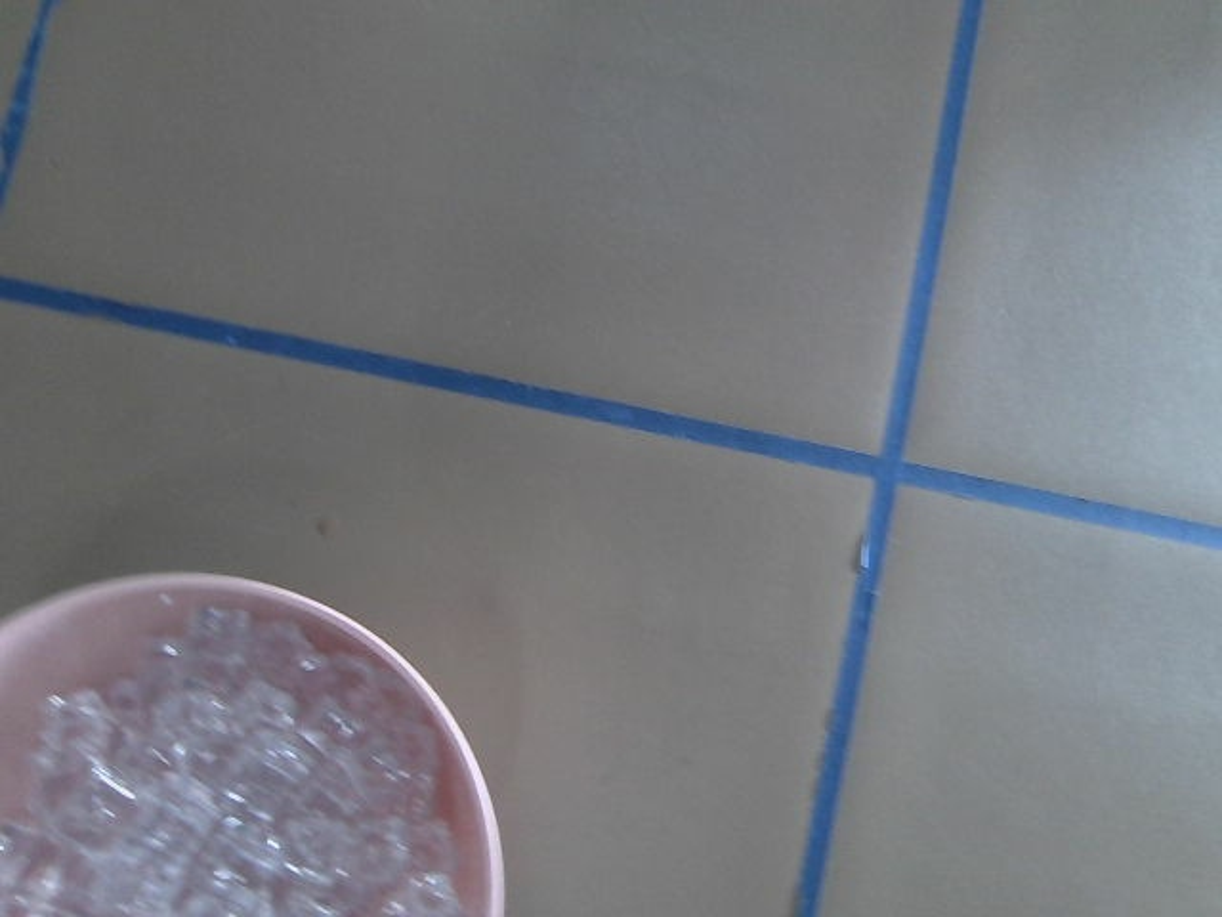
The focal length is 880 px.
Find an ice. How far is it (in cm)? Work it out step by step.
Location: (249, 778)
Opposite edges: (33, 762), (438, 762)
Size in the image = 438 - 33 = 405 px
True size ≈ 14.4 cm
Distance = focal length · true size / size in the image = 880 · 14.4 / 405 = 31.3 cm
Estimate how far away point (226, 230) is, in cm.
38.0
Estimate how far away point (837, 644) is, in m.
0.38
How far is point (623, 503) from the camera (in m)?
0.38
